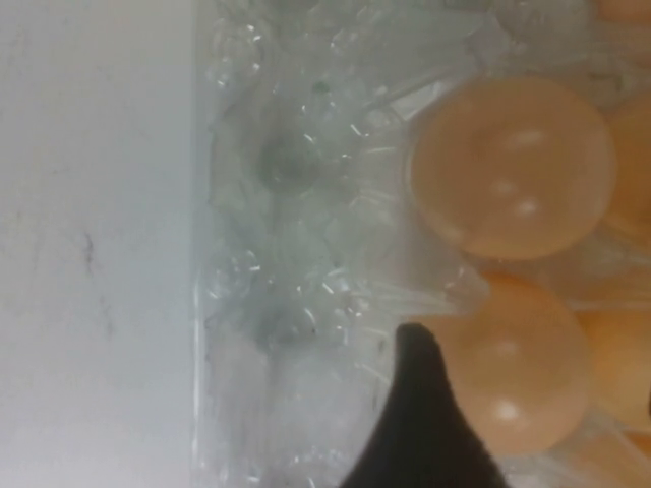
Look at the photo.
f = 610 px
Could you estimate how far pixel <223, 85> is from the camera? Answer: 0.177 metres
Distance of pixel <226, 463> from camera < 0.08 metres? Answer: nope
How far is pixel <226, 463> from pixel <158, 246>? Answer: 0.069 metres
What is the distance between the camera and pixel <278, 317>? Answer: 0.184 metres
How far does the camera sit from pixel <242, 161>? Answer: 0.179 metres
